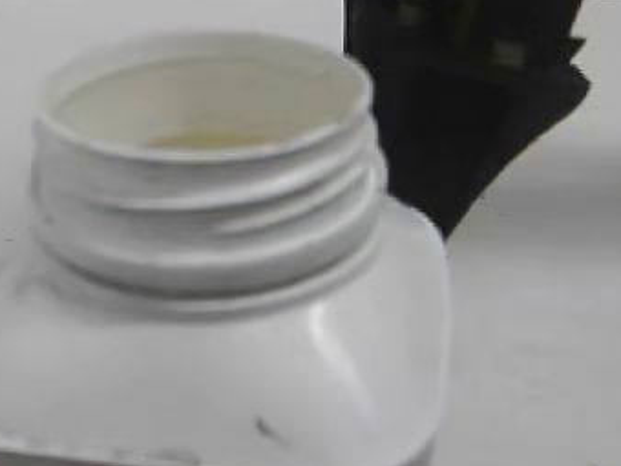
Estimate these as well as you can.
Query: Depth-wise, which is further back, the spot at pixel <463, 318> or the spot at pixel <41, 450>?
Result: spot at pixel <463, 318>
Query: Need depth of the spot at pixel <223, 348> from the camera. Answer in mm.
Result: 86
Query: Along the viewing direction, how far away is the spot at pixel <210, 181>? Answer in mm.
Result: 82
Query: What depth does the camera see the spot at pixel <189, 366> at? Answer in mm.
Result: 85
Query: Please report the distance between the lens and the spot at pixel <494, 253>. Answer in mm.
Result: 309
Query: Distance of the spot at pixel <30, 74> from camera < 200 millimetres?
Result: No.
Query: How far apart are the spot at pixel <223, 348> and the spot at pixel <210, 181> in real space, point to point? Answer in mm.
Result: 16
